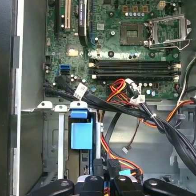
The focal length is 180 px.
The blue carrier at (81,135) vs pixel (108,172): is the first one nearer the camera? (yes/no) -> No.
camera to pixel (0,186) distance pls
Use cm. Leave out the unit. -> 15.7
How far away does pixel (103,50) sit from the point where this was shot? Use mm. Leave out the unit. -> 324
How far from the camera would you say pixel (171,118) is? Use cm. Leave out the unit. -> 30.3
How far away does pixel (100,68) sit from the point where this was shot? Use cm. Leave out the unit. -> 31.2
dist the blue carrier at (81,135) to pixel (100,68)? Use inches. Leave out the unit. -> 6.5
